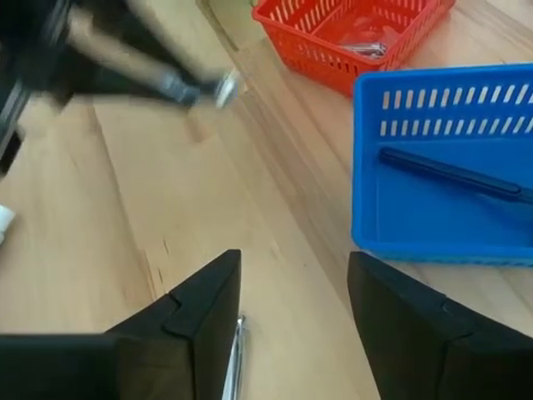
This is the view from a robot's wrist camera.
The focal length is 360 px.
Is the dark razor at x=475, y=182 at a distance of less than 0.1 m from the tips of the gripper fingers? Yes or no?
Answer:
No.
